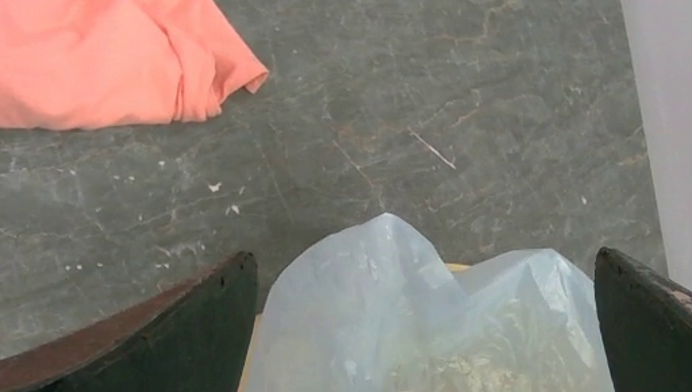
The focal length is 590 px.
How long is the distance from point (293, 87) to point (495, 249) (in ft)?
0.905

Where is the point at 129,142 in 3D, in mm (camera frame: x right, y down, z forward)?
(-171, -43, 496)

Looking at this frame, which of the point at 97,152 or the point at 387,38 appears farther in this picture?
the point at 387,38

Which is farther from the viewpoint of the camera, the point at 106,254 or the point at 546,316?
the point at 106,254

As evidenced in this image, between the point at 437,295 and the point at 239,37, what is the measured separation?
1.249 feet

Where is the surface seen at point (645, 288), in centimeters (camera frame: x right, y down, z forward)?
(5.8, 1.8, 10.6)

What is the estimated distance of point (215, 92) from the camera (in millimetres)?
510

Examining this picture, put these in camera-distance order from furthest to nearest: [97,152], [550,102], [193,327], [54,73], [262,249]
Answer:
[550,102] > [262,249] > [97,152] > [54,73] > [193,327]

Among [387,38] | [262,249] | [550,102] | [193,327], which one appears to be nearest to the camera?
[193,327]

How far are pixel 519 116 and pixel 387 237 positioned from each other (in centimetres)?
50.0

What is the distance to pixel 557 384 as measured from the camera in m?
0.258

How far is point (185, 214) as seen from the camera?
504 mm

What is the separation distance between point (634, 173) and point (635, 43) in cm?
20.4

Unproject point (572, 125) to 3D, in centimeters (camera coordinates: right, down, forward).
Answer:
(29.2, -9.1, 72.0)

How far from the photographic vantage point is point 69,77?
44.4cm

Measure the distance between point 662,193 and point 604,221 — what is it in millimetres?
138

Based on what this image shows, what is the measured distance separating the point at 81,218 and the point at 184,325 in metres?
0.401

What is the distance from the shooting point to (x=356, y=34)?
60.4cm

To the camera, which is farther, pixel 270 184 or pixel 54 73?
pixel 270 184

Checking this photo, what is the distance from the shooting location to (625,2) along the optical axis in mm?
826

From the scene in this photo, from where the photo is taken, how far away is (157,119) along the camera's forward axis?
0.489 metres

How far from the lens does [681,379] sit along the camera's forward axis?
9.0 cm

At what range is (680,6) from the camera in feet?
2.501
